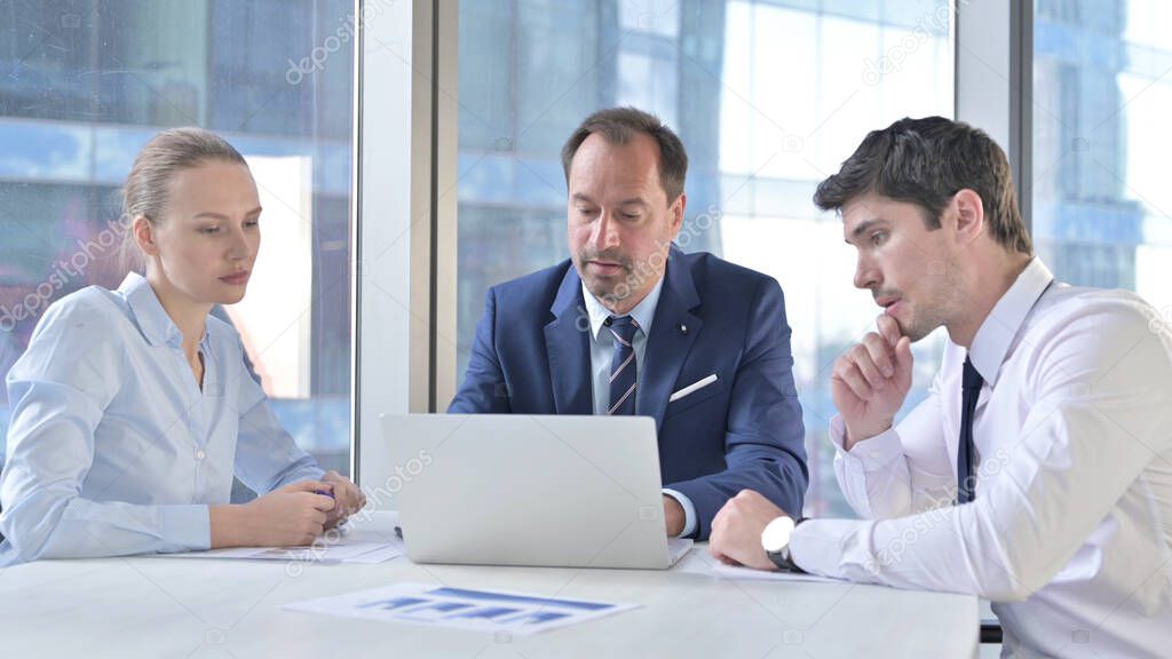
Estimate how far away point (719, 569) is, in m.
1.62
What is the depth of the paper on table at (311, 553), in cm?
177.7
